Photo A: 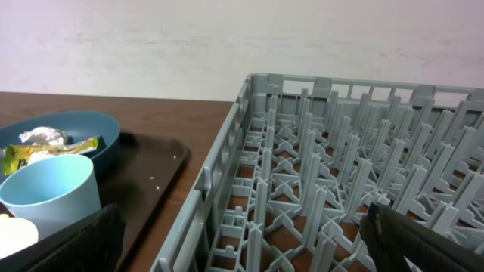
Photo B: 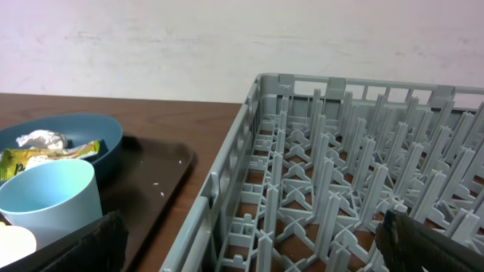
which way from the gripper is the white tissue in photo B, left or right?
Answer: left
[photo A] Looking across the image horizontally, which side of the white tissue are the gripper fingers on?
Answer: right
